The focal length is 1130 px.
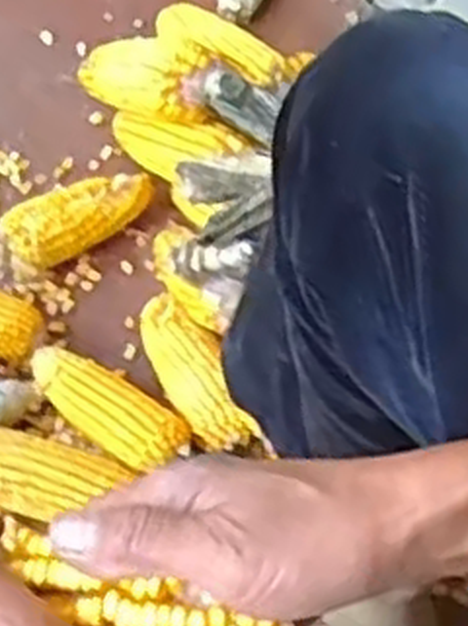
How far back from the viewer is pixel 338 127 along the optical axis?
16.18 inches

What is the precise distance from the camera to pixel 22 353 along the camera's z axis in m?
0.88

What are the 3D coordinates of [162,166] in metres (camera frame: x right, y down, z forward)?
(-0.058, -0.119, 0.916)

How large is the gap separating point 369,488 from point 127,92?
1.942 ft

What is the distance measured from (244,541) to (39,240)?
1.959 feet

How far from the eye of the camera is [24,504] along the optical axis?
80.4 centimetres

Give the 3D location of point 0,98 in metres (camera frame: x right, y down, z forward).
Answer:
(-0.209, -0.192, 1.015)

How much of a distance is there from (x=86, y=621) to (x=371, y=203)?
0.558 feet

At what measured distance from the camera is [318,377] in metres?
0.51

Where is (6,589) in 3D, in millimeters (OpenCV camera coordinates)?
(-70, 85, 350)

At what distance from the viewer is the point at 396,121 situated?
1.308 ft

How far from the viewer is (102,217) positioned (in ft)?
3.01

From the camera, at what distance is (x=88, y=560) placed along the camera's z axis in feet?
1.15

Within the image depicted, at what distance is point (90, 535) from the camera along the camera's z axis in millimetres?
352

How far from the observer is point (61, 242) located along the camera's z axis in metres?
0.91
